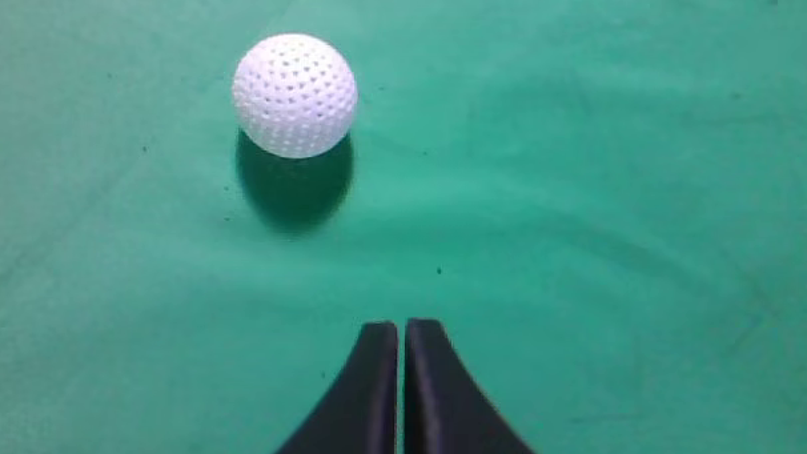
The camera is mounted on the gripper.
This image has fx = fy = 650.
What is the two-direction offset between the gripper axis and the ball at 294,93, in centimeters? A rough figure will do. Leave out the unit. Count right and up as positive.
-3, 3

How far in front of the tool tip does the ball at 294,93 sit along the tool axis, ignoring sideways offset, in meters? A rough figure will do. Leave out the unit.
0.09

